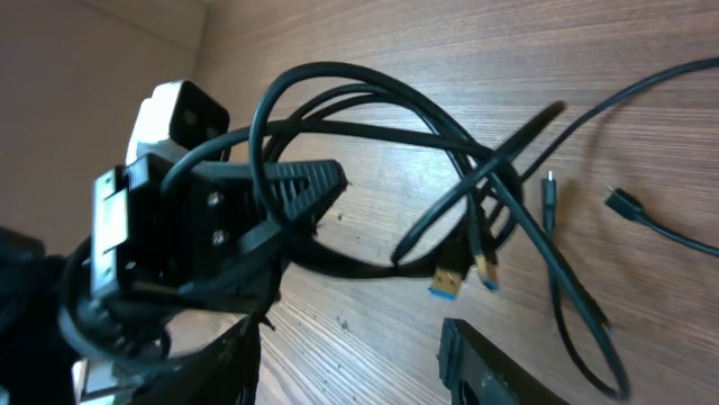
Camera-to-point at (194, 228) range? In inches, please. 6.6
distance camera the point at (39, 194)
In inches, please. 27.3
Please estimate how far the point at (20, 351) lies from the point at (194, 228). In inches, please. 4.8
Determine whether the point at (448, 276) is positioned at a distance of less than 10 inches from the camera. yes
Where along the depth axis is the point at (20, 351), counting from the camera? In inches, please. 7.4
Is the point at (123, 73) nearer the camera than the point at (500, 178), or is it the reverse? point at (500, 178)
